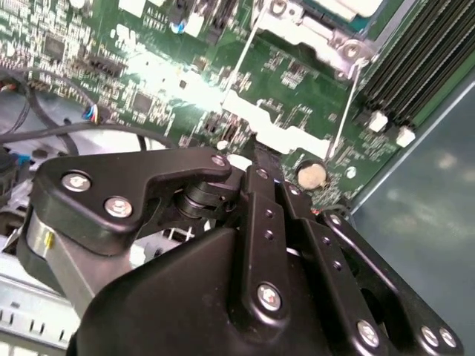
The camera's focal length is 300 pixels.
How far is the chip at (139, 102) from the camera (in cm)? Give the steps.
Real span ≈ 1.2 cm
Endpoints: (133, 100), (151, 106)
Span in the image = sqrt((151 - 133)^2 + (106 - 100)^2) = 19 px
Distance from the camera = focal length * real span / span in the image = 300 * 1.2 / 19 = 18.9 cm
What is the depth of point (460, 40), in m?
0.156
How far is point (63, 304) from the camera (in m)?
0.172
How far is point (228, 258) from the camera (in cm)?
7.8
